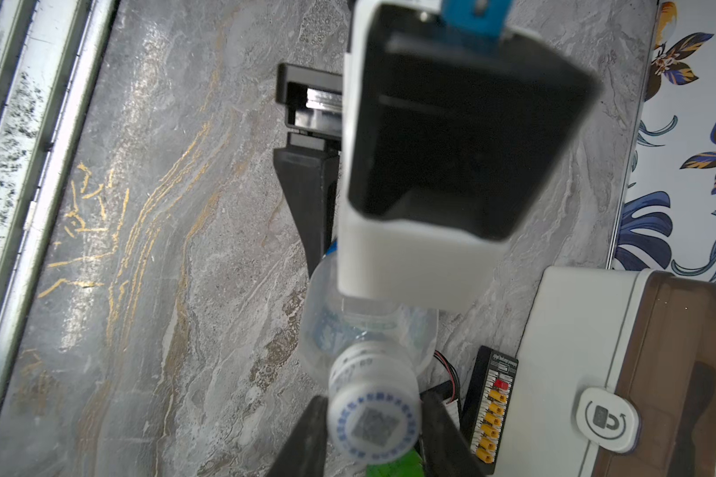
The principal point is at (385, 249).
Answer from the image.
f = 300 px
[request] Output the position of the QR code relative to the camera: x, y, z in cm, axes x right, y down, z forward.
[reply] -0.1, 4.7, 8.2
